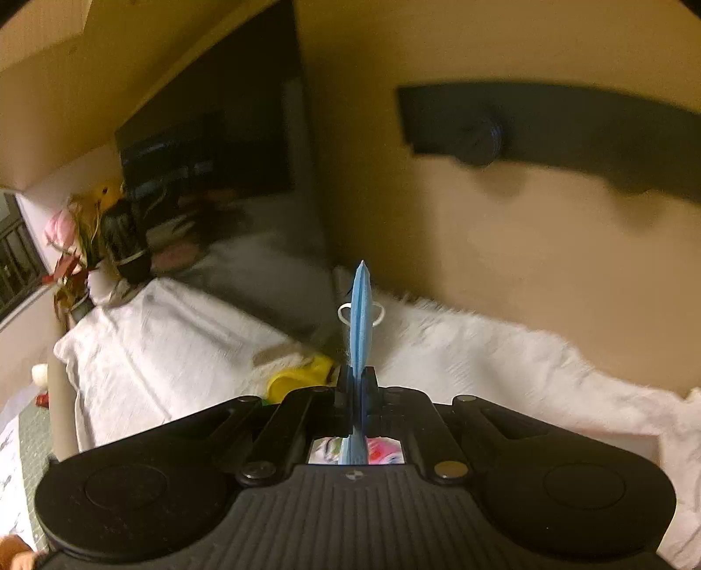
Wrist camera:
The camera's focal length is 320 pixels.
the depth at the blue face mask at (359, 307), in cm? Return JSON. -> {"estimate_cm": 14.2}
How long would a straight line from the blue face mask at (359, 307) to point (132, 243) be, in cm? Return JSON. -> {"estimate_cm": 94.2}
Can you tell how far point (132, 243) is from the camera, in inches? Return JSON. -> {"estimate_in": 31.5}
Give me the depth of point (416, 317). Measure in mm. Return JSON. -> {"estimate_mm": 420}
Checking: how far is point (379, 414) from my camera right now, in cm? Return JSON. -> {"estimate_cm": 8.9}
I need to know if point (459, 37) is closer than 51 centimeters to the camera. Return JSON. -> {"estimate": true}
